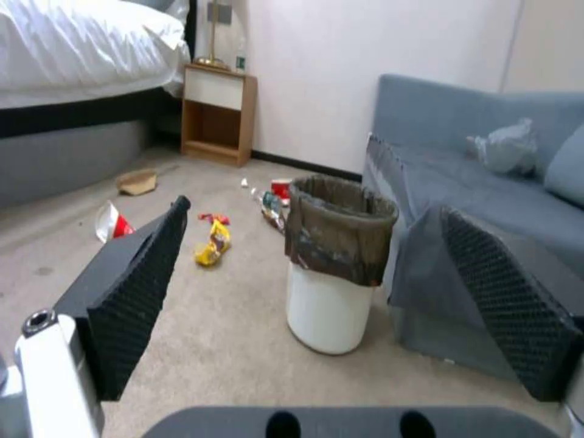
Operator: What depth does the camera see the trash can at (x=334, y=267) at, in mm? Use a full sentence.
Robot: In camera coordinates, the trash can at (x=334, y=267) has a depth of 587 millimetres.
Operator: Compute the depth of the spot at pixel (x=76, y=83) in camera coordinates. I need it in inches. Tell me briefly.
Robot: The depth of the spot at pixel (x=76, y=83) is 41 inches.
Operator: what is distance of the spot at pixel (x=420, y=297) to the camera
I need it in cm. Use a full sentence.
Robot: In camera coordinates, the spot at pixel (x=420, y=297) has a depth of 64 centimetres.
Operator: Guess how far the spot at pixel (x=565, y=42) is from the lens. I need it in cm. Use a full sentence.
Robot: The distance between the lens and the spot at pixel (x=565, y=42) is 134 centimetres.
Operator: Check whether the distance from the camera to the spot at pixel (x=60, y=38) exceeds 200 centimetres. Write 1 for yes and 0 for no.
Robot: 0
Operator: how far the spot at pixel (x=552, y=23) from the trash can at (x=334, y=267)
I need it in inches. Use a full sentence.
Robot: The trash can at (x=334, y=267) lies at a distance from the spot at pixel (x=552, y=23) of about 66 inches.
